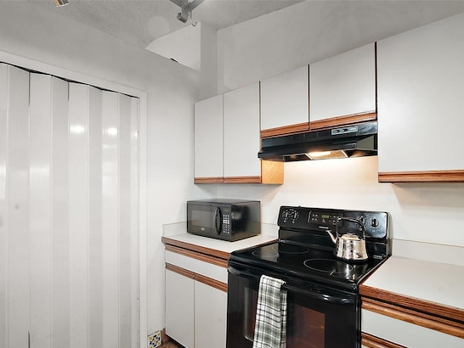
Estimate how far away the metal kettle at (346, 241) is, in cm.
152.6
